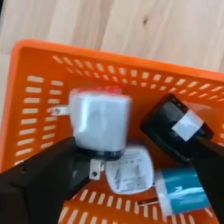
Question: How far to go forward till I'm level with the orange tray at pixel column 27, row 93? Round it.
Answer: For the fingertips to be even with the orange tray at pixel column 27, row 93, the arm must advance 2 cm.

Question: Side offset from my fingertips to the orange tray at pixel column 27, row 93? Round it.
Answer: To line the gripper up with the orange tray at pixel column 27, row 93, it needs to move 6 cm to the left.

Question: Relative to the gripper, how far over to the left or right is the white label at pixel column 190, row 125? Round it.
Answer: The left/right displacement of the white label at pixel column 190, row 125 relative to the tool tip is 3 cm to the right.

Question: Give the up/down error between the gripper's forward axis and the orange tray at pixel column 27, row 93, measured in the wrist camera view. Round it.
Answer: In the gripper's frame, the orange tray at pixel column 27, row 93 sits relative to its pointing line, up or down, at 2 cm up.

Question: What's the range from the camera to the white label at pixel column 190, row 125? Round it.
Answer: From the lens, the white label at pixel column 190, row 125 is about 12 cm away.

